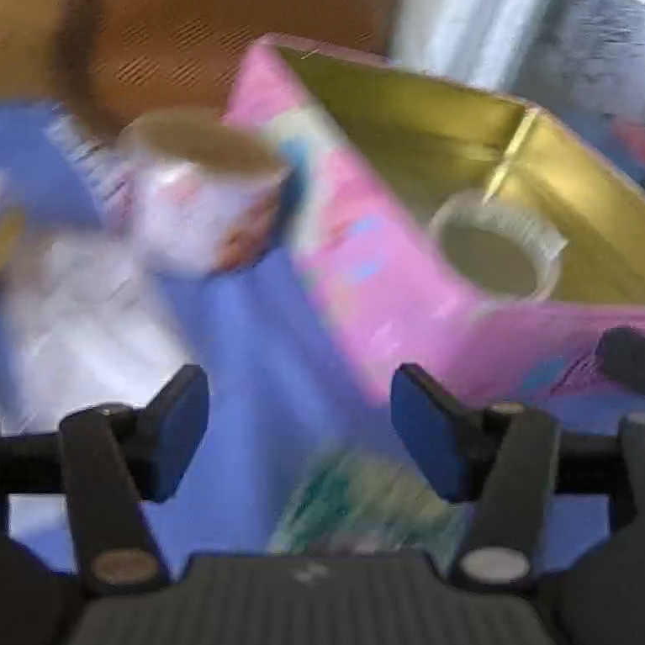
- Give me the width of the small food can located at x=208, y=184, please. Use mm. Digits only.
= 77
- what is distance of the blue cloth located at x=282, y=389 to the camera
Use mm. Digits only.
= 255
- The blue cloth located at x=282, y=389 from the small food can located at x=208, y=184, distance? Use mm. Digits only.
= 100
